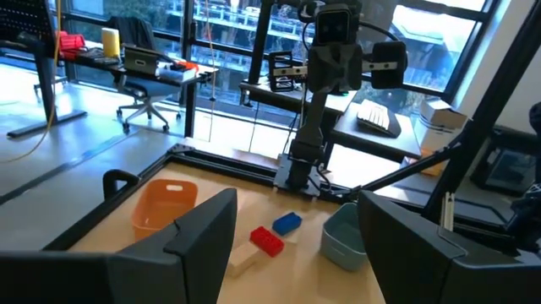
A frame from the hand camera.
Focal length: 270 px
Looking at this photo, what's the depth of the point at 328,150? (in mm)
1135 mm
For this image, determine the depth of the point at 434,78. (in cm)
325.5 cm
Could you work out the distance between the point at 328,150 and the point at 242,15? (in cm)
275.8 cm
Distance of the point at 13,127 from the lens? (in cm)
253.8 cm
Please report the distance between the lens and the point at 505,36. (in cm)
261.9 cm
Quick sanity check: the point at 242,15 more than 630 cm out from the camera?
No
